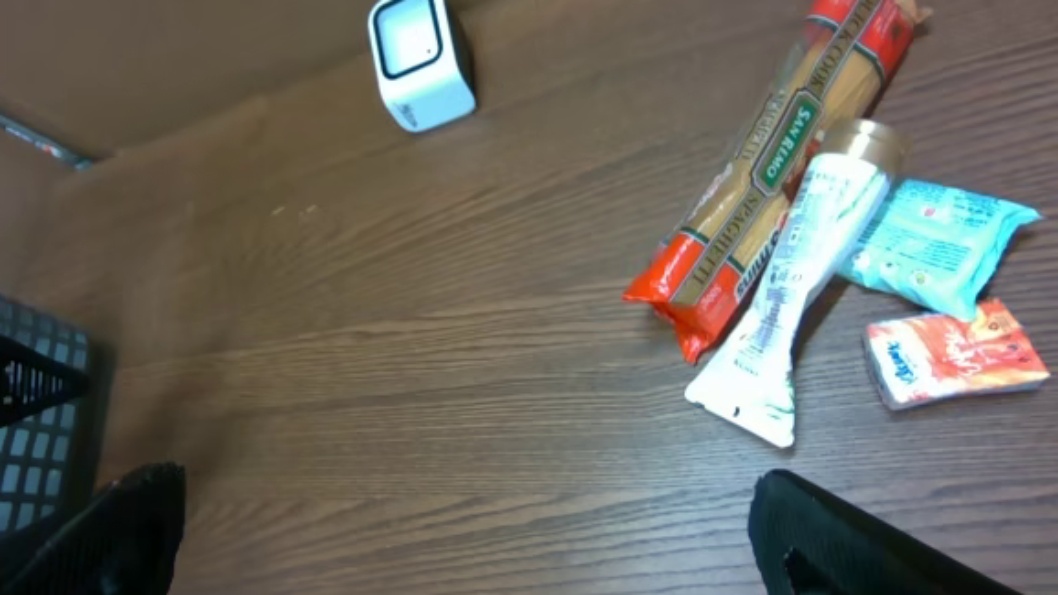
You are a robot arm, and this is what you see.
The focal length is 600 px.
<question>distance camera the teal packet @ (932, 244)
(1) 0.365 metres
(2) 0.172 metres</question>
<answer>(1) 0.365 metres</answer>
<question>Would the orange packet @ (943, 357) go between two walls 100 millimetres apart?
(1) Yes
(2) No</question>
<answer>(1) Yes</answer>
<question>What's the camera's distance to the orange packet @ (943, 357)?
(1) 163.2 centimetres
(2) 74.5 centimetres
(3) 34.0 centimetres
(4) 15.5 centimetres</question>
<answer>(3) 34.0 centimetres</answer>
